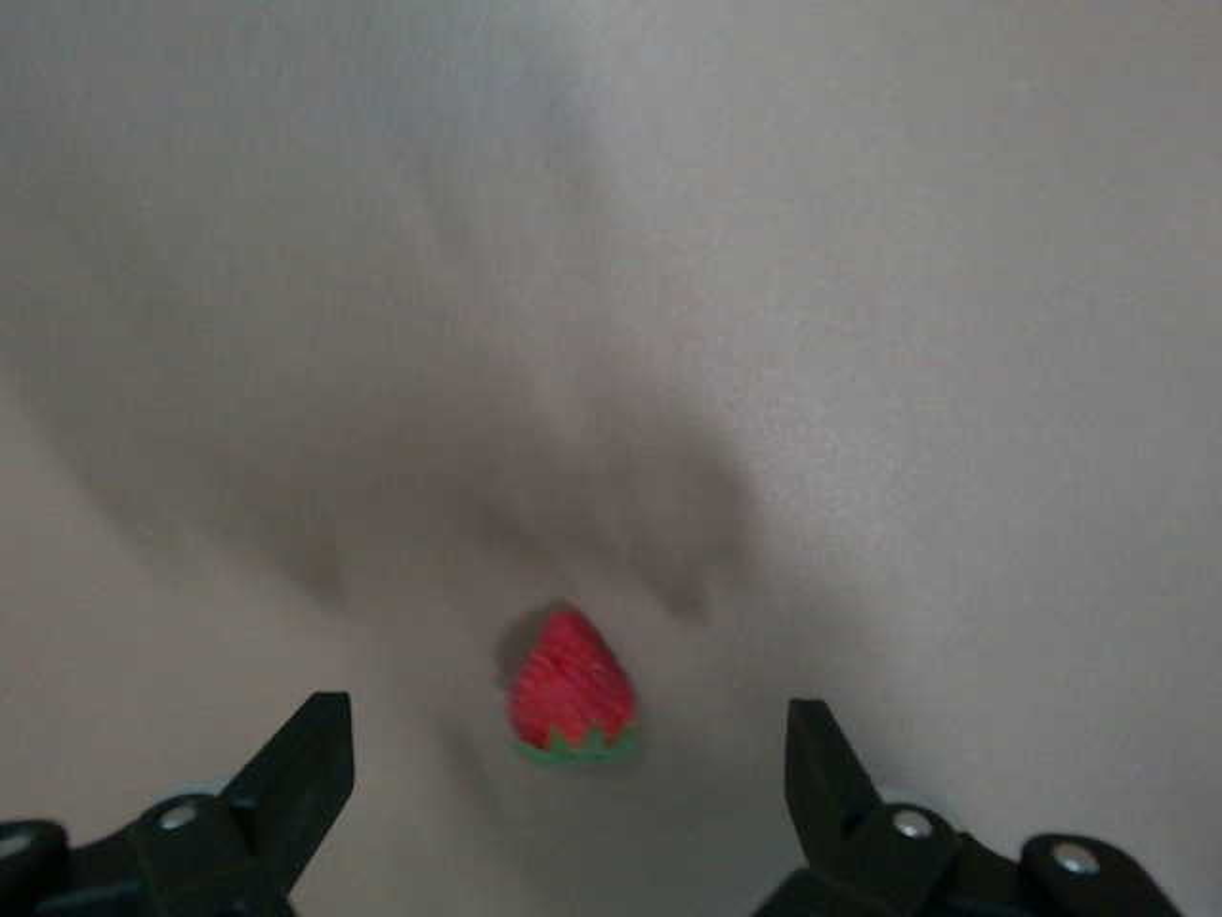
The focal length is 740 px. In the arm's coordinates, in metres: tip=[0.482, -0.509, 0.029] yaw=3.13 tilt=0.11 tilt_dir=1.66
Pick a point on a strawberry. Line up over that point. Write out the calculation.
Strawberry: at (569, 698)
Going straight down, the gripper lands at: (575, 696)
Error right in the picture: about -0.001 m
Error up in the picture: about -0.001 m
Picture right, in the arm's axes = (cos(yaw), sin(yaw)) = (cos(3.13), sin(3.13)) = (-1.000, 0.012)
Picture up, in the arm's axes = (-sin(yaw), cos(yaw)) = (-0.012, -1.000)
Move = error right * picture right + error up * picture up = -0.001 * (-1.000, 0.012) + (-0.001) * (-0.012, -1.000) = (0.001, 0.001) m
Target = tip + move = (0.482, -0.509) + (0.001, 0.001) = (0.483, -0.508) m
Distance to move = sqrt(0.001^2 + 0.001^2) = 0.001 m
Lined up already (within 0.02 m)? 0.001 < 0.02, so yes
